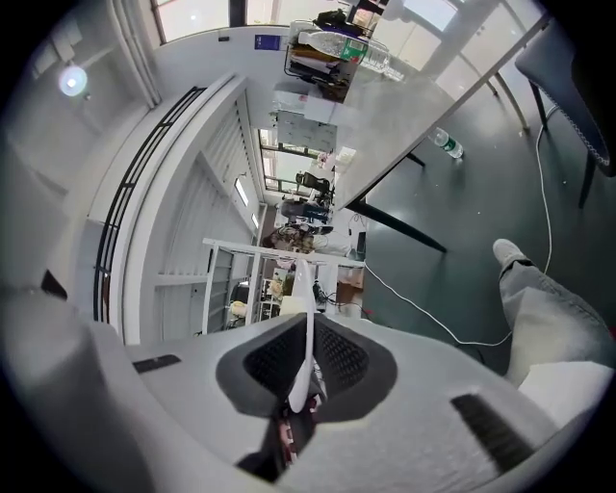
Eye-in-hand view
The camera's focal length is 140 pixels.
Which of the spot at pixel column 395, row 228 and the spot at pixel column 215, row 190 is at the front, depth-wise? the spot at pixel column 395, row 228
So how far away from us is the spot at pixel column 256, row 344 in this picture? approximately 0.063 m
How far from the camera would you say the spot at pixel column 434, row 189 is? approximately 0.769 m
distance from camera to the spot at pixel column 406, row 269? approximately 0.971 m
